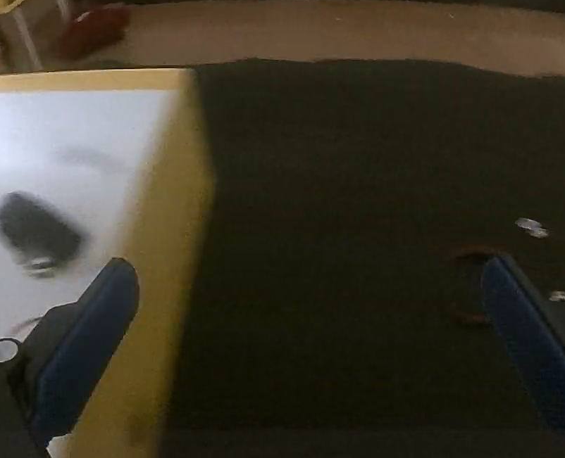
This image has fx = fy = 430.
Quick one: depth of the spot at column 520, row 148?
345 millimeters
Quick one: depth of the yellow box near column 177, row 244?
272 millimeters
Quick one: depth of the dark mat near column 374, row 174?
340 millimeters
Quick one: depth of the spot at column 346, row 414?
236 millimeters
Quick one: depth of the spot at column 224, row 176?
346 millimeters
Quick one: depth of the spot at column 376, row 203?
323 millimeters
